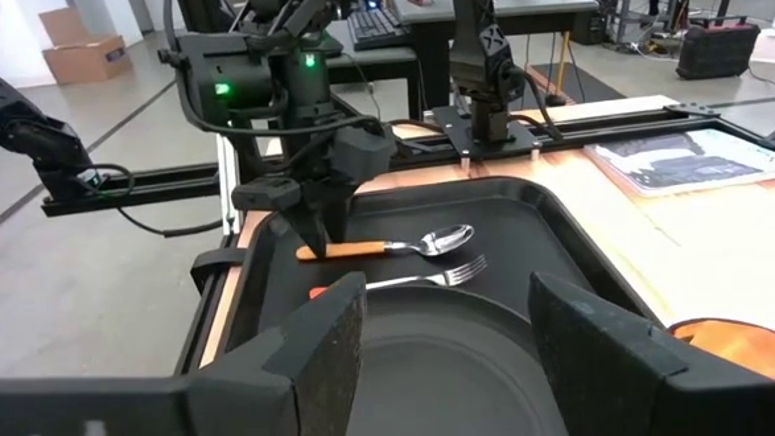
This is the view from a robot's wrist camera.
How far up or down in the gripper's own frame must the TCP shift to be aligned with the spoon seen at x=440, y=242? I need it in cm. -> 14.1cm down
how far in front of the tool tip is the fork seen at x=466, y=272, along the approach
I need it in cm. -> Roughly 29.2cm
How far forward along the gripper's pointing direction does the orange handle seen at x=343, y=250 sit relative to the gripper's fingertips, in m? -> Roughly 0.328m
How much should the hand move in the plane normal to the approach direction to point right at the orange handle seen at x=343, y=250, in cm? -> 8.5cm to the left, 14.4cm down
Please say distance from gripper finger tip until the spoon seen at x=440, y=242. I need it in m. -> Roughly 0.369m
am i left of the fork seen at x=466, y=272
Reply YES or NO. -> YES
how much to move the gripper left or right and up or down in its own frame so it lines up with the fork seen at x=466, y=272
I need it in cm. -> 4.4cm to the right, 15.2cm down
